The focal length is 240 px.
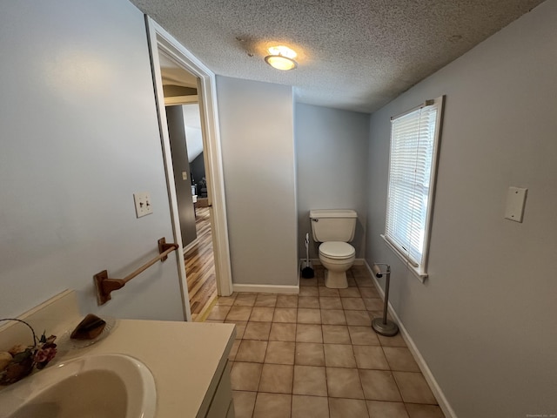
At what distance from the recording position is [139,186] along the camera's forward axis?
1.13 meters

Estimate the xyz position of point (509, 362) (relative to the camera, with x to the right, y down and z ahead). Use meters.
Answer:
(0.87, 0.58, 0.90)

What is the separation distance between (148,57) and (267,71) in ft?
2.84

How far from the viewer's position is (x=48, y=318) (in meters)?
0.73

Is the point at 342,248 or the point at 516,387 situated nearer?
the point at 516,387

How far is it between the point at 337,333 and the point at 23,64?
2.24 m

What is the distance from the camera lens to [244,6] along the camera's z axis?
99cm

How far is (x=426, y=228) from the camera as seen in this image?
4.83 ft

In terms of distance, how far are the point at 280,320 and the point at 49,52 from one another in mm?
2144

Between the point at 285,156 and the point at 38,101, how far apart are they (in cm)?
168

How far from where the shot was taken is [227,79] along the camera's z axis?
211cm

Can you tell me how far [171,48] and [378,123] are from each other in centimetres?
198

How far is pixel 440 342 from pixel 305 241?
5.95 ft

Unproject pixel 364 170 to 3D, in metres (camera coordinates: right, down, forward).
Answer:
(1.02, -0.46, 2.85)

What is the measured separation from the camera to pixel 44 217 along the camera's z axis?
73 cm

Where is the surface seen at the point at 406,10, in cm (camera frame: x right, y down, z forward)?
(46, -71, 86)

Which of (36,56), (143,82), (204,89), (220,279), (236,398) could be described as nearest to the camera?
(36,56)

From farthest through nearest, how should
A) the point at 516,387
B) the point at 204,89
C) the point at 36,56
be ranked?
the point at 204,89 > the point at 516,387 > the point at 36,56

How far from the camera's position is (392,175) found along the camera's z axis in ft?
6.77

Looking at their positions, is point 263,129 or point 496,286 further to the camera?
point 263,129

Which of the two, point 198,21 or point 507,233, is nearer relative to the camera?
point 507,233

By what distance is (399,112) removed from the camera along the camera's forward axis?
1.93 m

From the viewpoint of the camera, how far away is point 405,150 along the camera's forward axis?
182 cm
